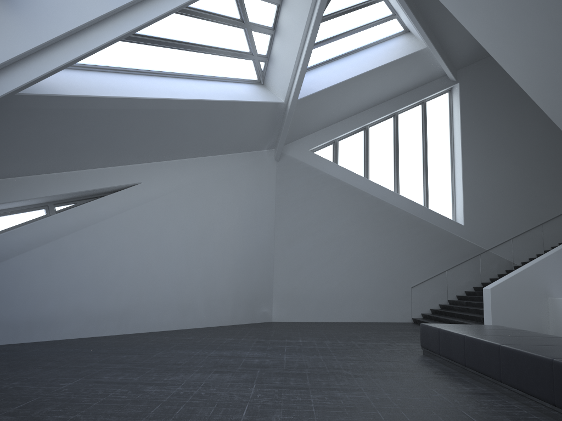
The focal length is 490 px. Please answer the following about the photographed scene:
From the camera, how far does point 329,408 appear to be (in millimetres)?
4837

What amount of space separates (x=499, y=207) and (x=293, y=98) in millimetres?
10005

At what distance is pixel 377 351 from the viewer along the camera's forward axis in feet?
30.8

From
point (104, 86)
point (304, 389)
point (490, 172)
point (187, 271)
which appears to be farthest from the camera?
point (490, 172)

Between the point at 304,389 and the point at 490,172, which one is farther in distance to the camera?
the point at 490,172

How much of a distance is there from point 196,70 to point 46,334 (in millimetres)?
7517

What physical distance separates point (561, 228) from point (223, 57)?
15.6m

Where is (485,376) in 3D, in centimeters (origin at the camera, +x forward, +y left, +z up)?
(620, -261, -212)

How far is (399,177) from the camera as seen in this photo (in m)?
19.2

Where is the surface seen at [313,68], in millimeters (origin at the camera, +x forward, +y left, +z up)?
(16627, -1097, 4865)

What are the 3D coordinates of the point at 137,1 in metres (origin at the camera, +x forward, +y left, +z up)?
(8.84, 2.61, 3.79)

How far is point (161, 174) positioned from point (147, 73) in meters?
2.57

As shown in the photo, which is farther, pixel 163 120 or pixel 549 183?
pixel 549 183

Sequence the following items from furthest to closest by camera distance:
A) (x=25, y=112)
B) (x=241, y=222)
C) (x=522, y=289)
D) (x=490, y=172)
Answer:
(x=490, y=172) > (x=241, y=222) > (x=522, y=289) > (x=25, y=112)

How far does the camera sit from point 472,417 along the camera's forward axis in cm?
464

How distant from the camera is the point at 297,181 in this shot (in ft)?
57.0

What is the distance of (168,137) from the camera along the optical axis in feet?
40.6

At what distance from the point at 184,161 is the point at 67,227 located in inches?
162

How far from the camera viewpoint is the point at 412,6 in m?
14.9

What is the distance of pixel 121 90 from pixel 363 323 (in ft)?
36.1

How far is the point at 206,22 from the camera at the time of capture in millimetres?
12172

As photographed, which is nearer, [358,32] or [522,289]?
[522,289]

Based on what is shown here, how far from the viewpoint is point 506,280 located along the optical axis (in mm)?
11359
